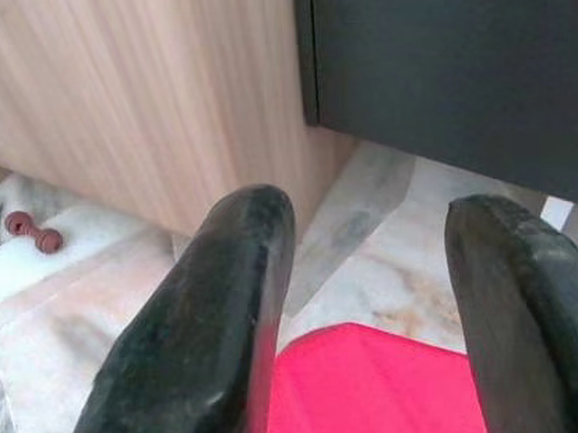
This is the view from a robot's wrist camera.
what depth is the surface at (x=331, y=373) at Its depth is about 349mm.
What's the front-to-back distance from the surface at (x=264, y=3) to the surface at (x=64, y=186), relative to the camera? Just about 338mm.
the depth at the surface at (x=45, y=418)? Maybe 820mm.
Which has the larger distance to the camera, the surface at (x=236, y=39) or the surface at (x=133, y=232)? The farther one is the surface at (x=133, y=232).
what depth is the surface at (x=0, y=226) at That's 1025mm.
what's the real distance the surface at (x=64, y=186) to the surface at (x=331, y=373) Around 716mm, point to point.
